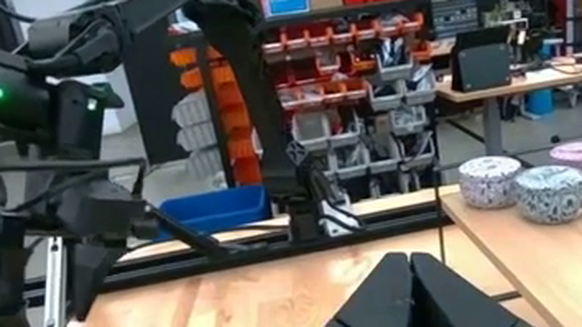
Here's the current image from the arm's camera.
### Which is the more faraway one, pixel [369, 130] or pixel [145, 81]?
pixel [145, 81]

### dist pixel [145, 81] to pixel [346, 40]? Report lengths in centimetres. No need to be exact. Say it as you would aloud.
two hundred thirty-eight centimetres

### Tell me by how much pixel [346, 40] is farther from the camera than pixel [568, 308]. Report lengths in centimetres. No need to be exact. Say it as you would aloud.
two hundred eight centimetres

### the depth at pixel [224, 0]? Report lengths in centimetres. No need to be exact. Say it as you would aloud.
sixty-eight centimetres

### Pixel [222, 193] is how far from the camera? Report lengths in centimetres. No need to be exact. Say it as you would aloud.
two hundred seventy-two centimetres

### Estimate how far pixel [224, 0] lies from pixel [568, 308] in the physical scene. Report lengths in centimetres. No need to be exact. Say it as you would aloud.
fifty-three centimetres

